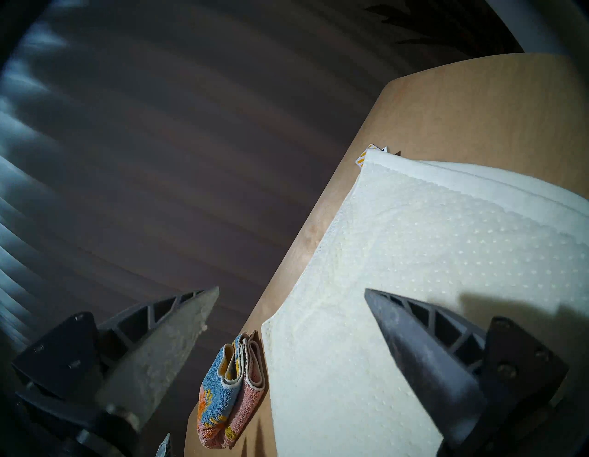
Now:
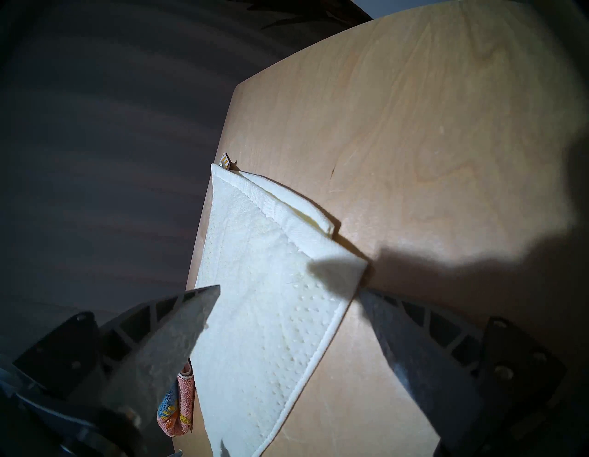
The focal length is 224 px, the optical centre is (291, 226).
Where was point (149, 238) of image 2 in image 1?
[231, 226]
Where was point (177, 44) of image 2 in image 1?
[307, 42]
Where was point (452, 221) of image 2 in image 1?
out of view
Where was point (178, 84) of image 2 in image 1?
[300, 82]
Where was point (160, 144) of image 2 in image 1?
[268, 137]
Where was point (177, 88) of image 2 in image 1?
[298, 86]
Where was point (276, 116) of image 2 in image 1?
[490, 105]
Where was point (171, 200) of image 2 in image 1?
[263, 194]
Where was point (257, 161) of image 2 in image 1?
[455, 150]
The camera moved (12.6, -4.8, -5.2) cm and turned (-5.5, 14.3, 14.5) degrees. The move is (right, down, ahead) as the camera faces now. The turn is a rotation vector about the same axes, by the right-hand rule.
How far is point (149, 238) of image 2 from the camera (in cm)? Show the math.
In image 1: (231, 226)
Lens distortion: too large to triangulate
Depth ≈ 97.1 cm
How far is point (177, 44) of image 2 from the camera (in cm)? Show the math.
In image 1: (307, 42)
Lens distortion: too large to triangulate
Depth ≈ 71.2 cm
